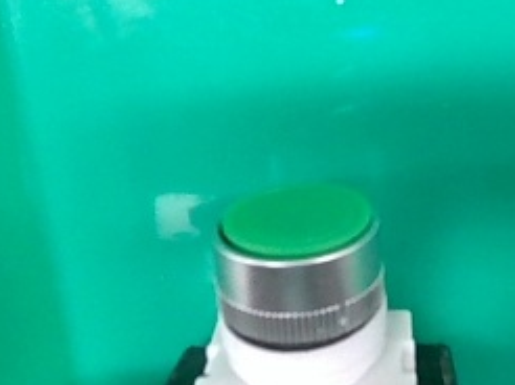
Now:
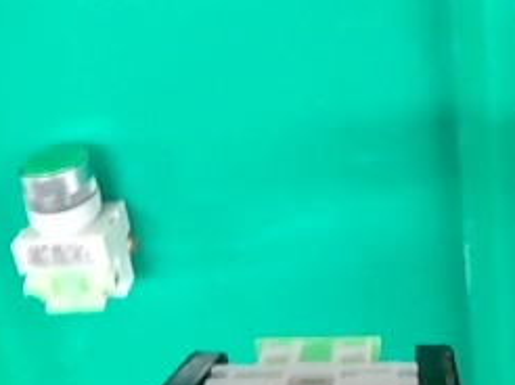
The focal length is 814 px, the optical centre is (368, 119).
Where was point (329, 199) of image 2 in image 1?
out of view
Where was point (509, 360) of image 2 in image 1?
out of view
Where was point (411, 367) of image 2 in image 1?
on the gripper
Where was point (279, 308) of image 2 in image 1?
out of view
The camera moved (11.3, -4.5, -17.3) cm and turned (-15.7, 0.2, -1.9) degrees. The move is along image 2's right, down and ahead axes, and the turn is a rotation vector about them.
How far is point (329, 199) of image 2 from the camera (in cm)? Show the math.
In image 1: out of view, so can't triangulate
Depth ≈ 33.5 cm
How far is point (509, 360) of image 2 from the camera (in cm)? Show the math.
In image 1: out of view, so can't triangulate
Depth ≈ 33.2 cm
